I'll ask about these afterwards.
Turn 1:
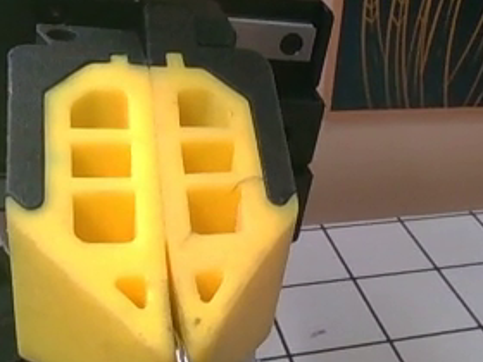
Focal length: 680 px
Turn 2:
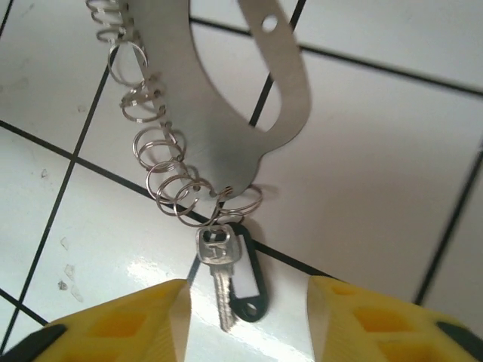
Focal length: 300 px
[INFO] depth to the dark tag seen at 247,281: 6 inches
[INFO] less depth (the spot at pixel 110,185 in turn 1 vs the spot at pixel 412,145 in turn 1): the spot at pixel 110,185 in turn 1
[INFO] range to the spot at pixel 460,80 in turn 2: 5 inches
